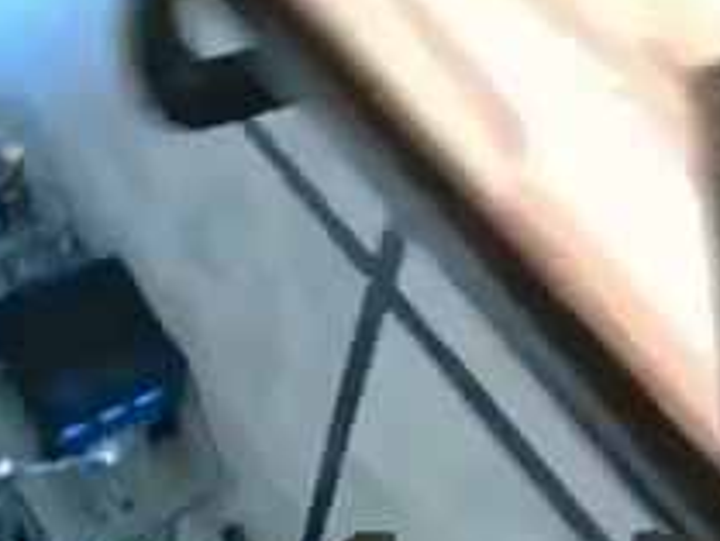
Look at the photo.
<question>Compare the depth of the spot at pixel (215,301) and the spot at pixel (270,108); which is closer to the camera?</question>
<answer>The spot at pixel (270,108).</answer>
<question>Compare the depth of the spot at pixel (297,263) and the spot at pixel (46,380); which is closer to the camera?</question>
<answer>The spot at pixel (297,263).</answer>
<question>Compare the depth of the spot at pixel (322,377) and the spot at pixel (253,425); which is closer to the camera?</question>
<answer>The spot at pixel (322,377).</answer>
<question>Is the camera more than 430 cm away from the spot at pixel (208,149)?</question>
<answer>No.</answer>
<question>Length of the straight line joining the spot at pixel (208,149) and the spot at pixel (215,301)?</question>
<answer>Approx. 47 cm.</answer>
